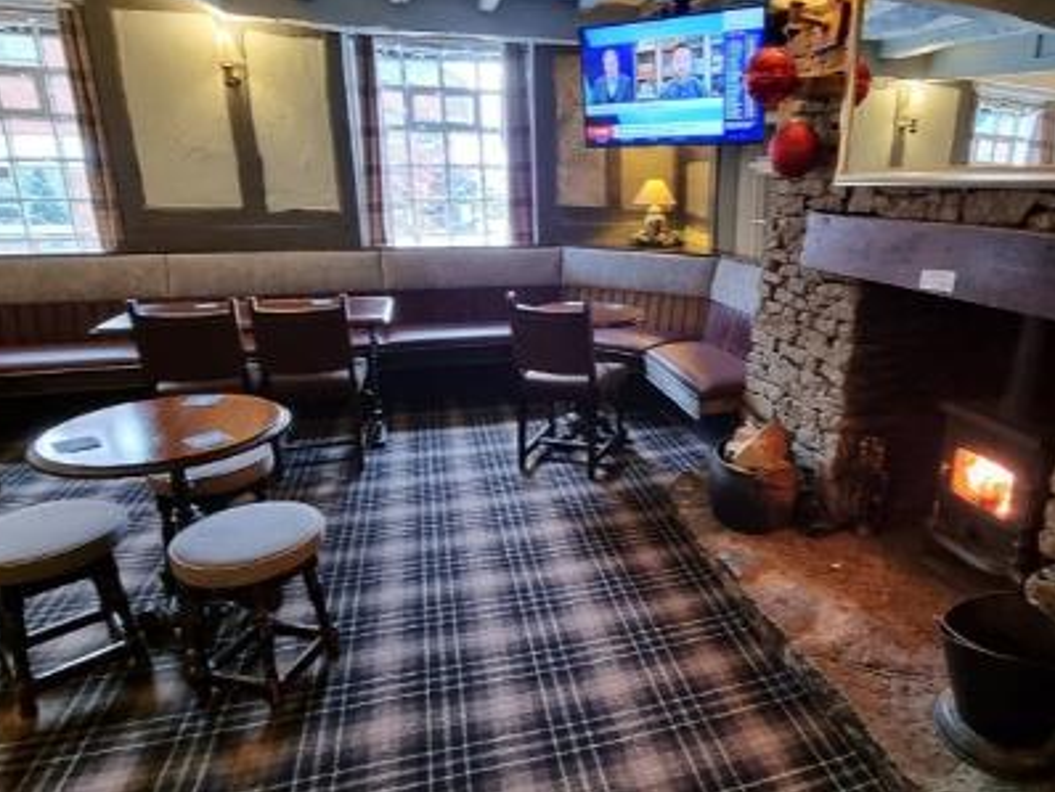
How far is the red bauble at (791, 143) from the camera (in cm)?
280.1
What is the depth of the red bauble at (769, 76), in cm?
273.2
